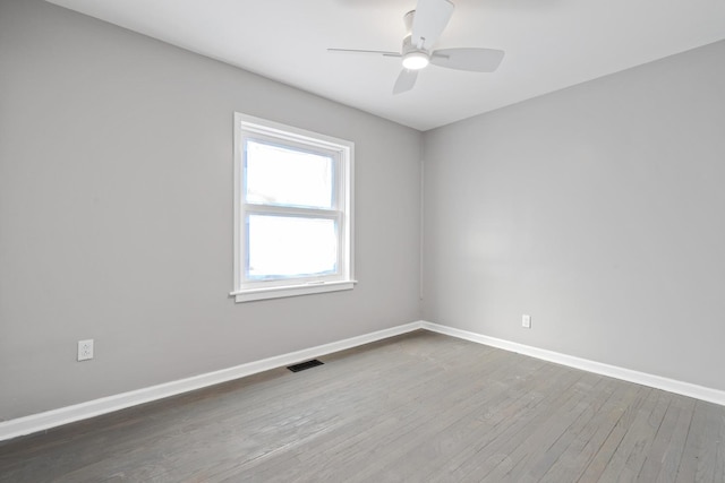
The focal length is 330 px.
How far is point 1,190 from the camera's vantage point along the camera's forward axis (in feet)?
6.09

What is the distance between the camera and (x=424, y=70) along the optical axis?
276 centimetres

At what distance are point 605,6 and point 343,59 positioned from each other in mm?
1718

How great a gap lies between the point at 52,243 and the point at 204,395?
139 cm

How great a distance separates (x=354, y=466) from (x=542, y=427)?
1.20 m

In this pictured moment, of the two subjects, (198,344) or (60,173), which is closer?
(60,173)

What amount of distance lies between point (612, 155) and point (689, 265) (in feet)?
3.34

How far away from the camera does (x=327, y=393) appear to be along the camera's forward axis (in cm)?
247

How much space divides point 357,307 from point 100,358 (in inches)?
87.1

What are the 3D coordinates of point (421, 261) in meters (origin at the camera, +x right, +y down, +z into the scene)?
(0.78, 0.27, 4.34)

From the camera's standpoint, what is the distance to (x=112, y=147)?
2.19 metres

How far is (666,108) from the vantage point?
255cm

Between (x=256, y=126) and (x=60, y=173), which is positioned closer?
(x=60, y=173)

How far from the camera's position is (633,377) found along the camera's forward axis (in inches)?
105

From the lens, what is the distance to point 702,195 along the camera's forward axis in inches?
94.4

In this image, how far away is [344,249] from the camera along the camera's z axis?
3596mm

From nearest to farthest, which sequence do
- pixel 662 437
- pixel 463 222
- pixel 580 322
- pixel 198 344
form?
1. pixel 662 437
2. pixel 198 344
3. pixel 580 322
4. pixel 463 222

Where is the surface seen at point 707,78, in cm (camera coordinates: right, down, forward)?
(249, -118, 238)

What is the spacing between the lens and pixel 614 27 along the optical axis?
2188 millimetres

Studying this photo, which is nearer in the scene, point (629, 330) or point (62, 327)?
point (62, 327)

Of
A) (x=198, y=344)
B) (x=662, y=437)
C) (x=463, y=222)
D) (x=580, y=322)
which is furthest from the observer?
(x=463, y=222)

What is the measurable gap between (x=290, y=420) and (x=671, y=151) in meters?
3.38

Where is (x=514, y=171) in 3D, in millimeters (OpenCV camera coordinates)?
(1593, -734, 3457)
